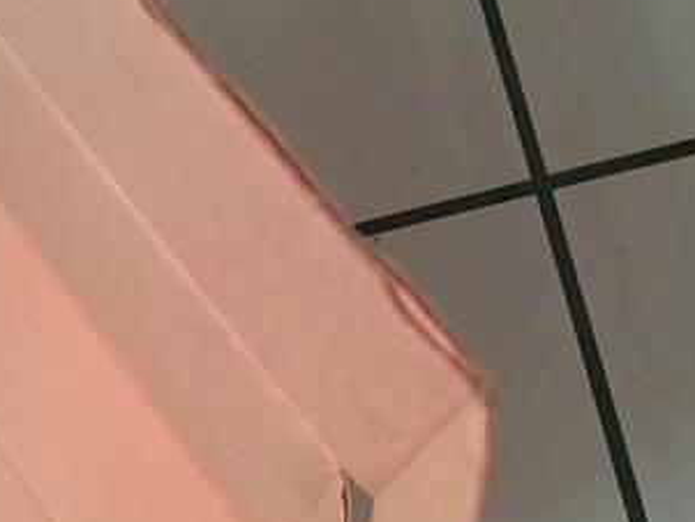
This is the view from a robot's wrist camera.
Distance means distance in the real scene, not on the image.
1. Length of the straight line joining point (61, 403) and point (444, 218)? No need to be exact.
104mm
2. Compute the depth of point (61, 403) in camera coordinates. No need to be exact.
220mm
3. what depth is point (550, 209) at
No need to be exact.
223mm
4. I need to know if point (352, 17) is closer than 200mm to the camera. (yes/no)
no
